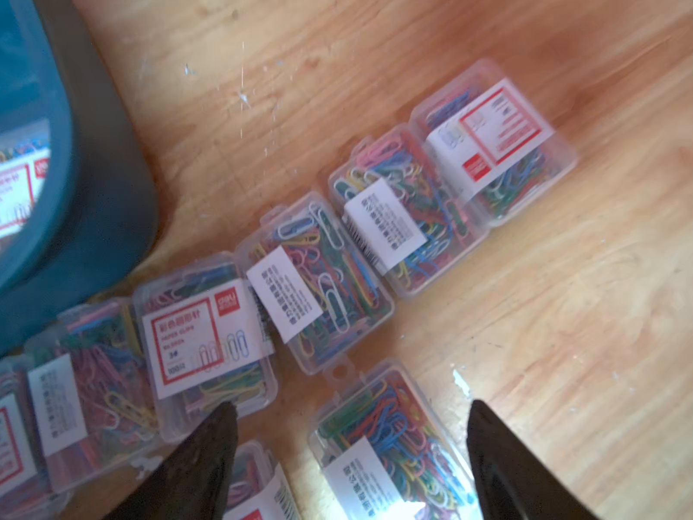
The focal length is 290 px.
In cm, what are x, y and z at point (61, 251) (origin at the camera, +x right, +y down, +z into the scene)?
(-10.3, -0.3, 10.7)

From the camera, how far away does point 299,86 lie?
173 millimetres

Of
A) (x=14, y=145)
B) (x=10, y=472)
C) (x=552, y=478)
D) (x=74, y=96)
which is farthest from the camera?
(x=14, y=145)

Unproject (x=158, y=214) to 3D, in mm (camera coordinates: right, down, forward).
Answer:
(-98, -22, 152)

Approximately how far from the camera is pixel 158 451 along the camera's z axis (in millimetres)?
133

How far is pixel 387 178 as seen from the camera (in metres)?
0.14

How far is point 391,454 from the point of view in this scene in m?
0.12

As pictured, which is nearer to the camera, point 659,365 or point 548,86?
point 659,365

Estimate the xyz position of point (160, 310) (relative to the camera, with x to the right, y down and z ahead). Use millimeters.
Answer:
(-83, 21, 132)

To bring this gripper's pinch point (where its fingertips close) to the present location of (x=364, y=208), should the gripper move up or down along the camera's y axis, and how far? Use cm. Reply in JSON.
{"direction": "up", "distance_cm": 7.0}

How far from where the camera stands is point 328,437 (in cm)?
12.3

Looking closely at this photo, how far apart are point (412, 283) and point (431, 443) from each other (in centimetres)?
6.1

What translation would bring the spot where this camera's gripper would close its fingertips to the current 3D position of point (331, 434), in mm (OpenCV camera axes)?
(-8, 20, 27)

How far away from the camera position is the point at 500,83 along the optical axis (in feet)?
0.45

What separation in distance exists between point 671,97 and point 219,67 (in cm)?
26.4

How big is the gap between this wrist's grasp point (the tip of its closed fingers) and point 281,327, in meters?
0.05

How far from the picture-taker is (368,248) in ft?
0.44

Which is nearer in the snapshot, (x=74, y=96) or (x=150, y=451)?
(x=74, y=96)

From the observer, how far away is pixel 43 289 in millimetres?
114

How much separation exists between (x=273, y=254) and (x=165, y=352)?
0.200 ft

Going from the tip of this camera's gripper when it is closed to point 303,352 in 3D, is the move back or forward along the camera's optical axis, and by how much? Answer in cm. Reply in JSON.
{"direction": "forward", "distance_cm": 3.0}

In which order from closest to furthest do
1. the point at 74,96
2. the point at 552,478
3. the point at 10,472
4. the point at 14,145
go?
the point at 552,478, the point at 74,96, the point at 10,472, the point at 14,145

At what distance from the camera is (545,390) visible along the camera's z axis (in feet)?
0.46

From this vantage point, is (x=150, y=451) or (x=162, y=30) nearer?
(x=150, y=451)

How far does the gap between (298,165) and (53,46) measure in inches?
4.00

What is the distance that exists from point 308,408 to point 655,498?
161 millimetres

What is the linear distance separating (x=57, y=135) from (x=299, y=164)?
99 millimetres
